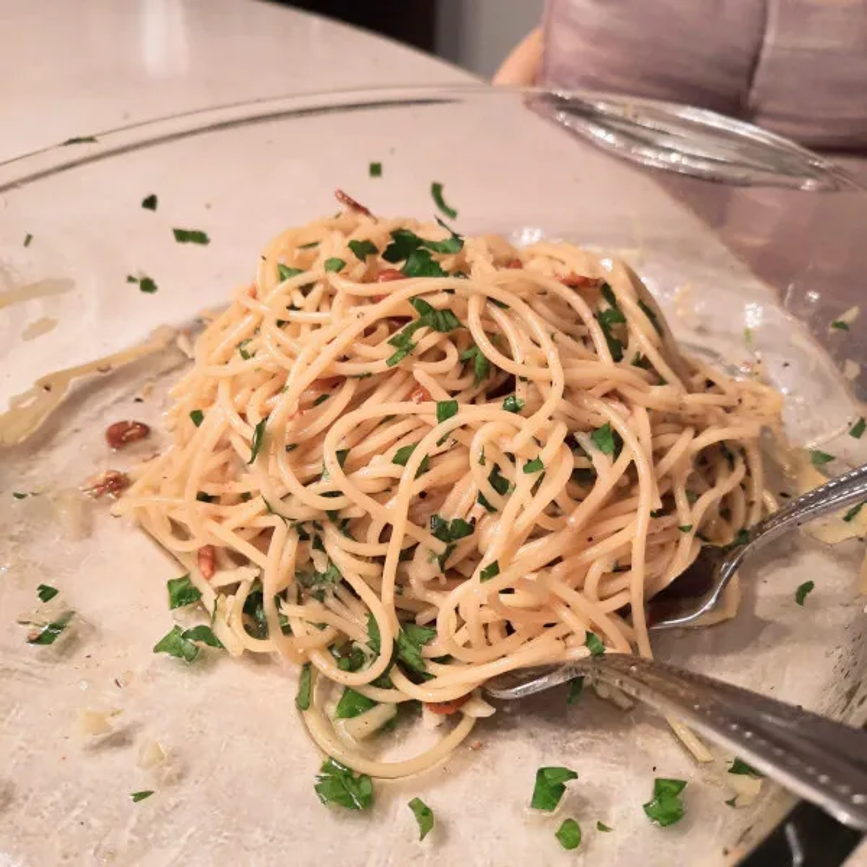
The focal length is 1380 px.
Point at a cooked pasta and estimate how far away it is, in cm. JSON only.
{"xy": [442, 464], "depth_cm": 35.1}
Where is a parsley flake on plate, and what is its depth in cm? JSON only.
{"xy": [343, 786], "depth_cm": 32.1}
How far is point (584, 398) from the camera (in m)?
0.36
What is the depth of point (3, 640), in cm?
34.7
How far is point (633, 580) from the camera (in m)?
0.34
